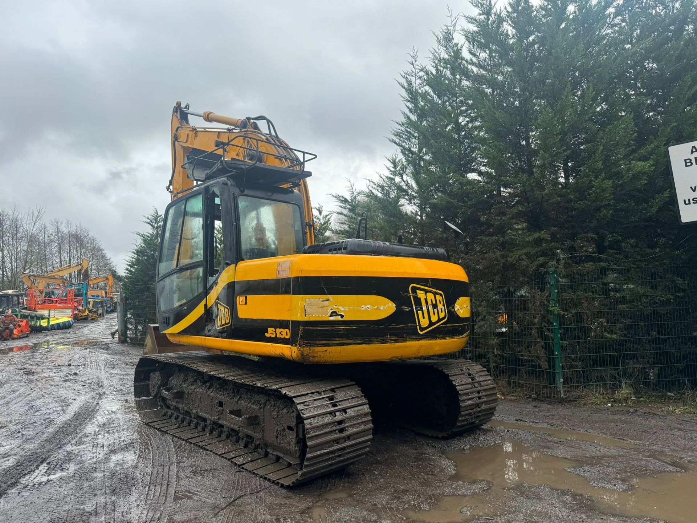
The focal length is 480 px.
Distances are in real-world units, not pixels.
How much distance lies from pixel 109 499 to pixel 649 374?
6.53 metres

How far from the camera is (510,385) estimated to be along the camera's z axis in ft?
22.7

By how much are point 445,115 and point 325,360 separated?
6.00 m

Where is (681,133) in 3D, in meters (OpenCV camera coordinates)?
(4.46, -1.71, 6.44)

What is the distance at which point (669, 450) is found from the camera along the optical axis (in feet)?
14.3

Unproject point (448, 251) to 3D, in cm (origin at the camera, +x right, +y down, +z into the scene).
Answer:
(165, -16, 789)

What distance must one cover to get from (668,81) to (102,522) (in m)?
8.48

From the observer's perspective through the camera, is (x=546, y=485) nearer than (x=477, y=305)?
Yes

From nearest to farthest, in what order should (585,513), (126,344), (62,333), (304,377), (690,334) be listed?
(585,513)
(304,377)
(690,334)
(126,344)
(62,333)

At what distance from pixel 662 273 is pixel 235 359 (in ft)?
18.3

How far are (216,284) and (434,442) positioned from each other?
2596 mm

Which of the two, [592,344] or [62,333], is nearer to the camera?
[592,344]

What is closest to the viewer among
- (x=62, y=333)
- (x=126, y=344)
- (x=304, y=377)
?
(x=304, y=377)

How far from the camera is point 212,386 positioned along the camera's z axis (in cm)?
499

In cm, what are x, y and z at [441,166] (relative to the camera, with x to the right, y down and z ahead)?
(159, -163, 823)

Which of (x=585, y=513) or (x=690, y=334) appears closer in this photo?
(x=585, y=513)

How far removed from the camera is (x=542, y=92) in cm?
721

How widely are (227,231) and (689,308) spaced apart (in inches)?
238

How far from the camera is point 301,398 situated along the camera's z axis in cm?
358

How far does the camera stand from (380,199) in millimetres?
9250

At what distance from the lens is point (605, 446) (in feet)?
14.7

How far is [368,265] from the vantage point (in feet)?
12.4

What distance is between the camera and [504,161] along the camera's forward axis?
23.1 feet
